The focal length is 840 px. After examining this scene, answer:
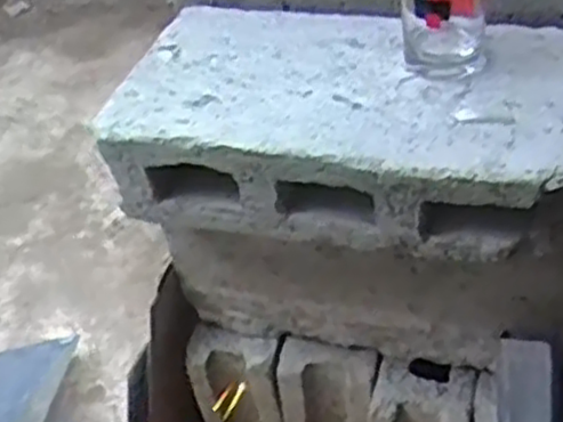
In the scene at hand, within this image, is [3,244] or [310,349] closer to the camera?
[310,349]

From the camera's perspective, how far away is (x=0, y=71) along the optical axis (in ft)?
7.14

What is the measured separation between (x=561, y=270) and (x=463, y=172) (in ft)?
0.54

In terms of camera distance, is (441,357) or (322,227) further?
(441,357)

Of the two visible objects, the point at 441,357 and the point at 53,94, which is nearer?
the point at 441,357

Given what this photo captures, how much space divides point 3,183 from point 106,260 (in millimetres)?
386

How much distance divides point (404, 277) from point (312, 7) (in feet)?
0.85

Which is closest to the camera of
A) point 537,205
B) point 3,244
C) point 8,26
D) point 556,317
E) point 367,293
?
point 537,205

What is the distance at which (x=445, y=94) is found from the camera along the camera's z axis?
0.64 meters

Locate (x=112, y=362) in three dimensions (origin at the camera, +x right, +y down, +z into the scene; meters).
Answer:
(-0.294, 0.264, 1.473)

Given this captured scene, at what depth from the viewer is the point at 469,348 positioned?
2.606ft

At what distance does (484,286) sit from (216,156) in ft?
0.89

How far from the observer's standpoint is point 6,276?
1.61 metres

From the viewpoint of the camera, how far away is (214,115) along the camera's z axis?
65.5 cm

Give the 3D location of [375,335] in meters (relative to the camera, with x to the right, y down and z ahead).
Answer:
(0.094, 0.125, 0.832)

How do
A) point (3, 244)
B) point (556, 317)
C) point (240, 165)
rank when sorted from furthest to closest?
point (3, 244)
point (556, 317)
point (240, 165)

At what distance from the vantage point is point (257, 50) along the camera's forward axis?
27.98 inches

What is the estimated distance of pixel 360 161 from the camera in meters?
0.59

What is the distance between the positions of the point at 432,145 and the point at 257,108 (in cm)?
14.1

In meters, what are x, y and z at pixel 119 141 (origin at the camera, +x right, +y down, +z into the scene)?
(-0.127, -0.054, 0.670)

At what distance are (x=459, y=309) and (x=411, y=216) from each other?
0.610 feet

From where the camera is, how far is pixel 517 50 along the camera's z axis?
66.3 centimetres

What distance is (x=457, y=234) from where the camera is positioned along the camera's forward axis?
2.031ft
